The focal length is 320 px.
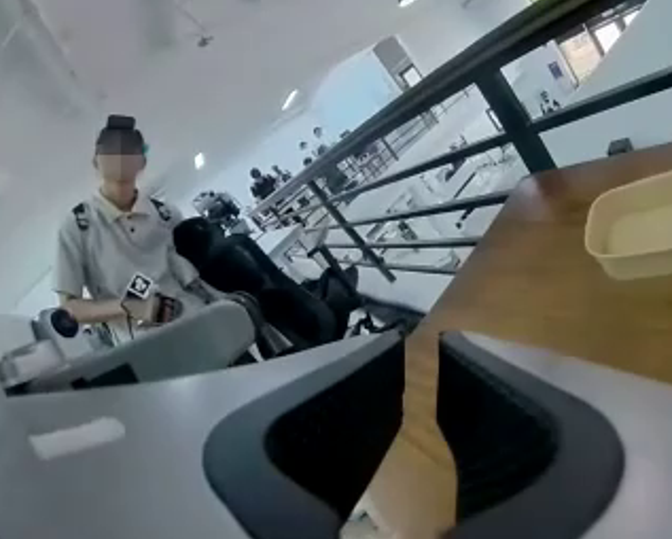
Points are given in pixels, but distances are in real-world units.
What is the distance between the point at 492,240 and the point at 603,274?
0.234m

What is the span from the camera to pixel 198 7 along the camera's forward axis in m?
3.699

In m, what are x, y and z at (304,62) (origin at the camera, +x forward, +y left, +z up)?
(4.710, 0.694, 3.343)

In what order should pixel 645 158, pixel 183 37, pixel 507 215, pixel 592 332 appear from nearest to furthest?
pixel 592 332 < pixel 645 158 < pixel 507 215 < pixel 183 37

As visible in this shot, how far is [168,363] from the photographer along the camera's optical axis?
0.144 m

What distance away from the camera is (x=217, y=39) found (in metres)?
4.175

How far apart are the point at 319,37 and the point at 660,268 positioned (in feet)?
18.942

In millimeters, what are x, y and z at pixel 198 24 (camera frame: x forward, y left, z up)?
(3943, 2302, 3422)

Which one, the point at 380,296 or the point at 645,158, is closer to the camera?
the point at 645,158

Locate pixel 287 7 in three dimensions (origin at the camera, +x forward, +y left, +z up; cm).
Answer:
(412.9, 103.1, 401.3)

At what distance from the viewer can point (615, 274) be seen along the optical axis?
268 mm

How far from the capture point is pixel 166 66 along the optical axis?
4221 mm

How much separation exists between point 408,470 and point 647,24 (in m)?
2.190

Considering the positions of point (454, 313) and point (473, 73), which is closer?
point (454, 313)

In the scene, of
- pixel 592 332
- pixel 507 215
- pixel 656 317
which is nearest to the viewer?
pixel 656 317

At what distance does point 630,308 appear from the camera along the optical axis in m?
0.243

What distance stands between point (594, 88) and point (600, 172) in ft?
5.834

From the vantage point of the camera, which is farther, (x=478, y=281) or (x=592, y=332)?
(x=478, y=281)

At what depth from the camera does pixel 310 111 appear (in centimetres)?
513.8

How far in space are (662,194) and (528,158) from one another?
0.475 metres

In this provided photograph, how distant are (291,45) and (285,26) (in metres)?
0.328

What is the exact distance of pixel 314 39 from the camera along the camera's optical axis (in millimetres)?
4528

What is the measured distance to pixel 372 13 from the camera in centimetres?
443.0
